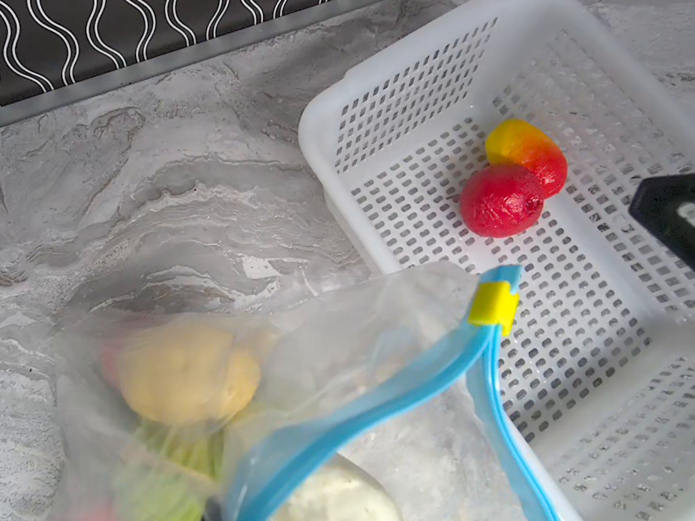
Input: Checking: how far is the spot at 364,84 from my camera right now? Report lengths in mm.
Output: Approximately 345 mm
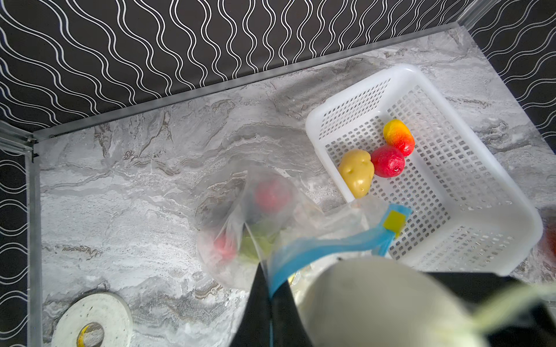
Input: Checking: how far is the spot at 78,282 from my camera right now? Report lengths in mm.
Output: Approximately 344 mm
